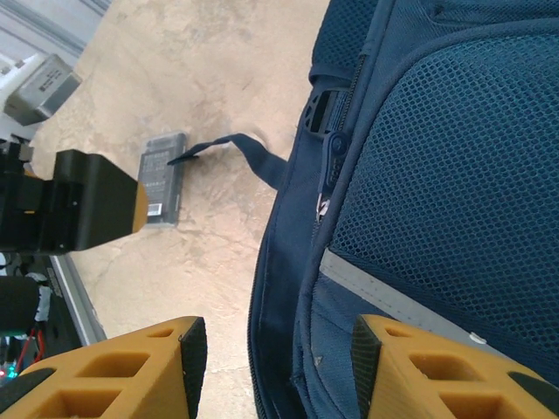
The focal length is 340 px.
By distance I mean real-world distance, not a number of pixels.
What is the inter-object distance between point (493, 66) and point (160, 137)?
0.301 m

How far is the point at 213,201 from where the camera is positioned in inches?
11.26

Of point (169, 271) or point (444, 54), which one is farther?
point (169, 271)

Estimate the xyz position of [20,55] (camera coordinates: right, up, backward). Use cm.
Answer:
(-38.0, 22.3, -49.3)

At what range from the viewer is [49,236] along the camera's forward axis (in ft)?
0.608

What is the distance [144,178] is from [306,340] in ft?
0.867

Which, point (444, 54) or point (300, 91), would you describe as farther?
point (300, 91)

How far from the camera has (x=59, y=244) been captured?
18.8 cm

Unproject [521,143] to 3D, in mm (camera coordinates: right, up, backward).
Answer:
(75, 20, -106)

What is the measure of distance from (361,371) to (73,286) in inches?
14.75

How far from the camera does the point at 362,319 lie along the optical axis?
8.7 centimetres

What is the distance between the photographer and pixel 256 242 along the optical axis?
25.4cm

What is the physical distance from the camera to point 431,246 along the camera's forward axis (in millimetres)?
117

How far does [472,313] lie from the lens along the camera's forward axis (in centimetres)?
10.7

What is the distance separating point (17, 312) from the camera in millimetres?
343

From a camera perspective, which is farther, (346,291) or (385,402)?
(346,291)

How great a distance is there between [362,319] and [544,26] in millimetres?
111
